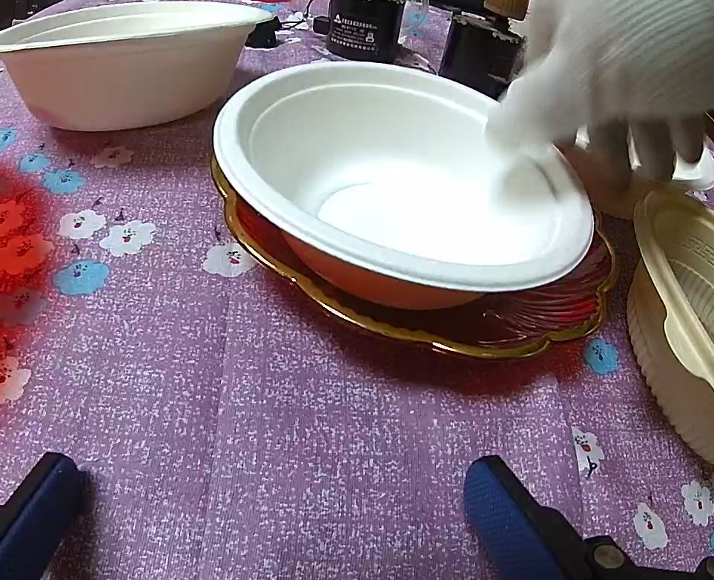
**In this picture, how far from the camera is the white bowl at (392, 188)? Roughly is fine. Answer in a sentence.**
The z-distance from the camera to the white bowl at (392, 188) is 7 inches.

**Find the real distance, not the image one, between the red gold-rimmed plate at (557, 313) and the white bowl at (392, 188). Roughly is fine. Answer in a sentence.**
A string stretched from the red gold-rimmed plate at (557, 313) to the white bowl at (392, 188) would measure 3 inches.

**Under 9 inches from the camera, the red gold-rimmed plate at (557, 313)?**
yes

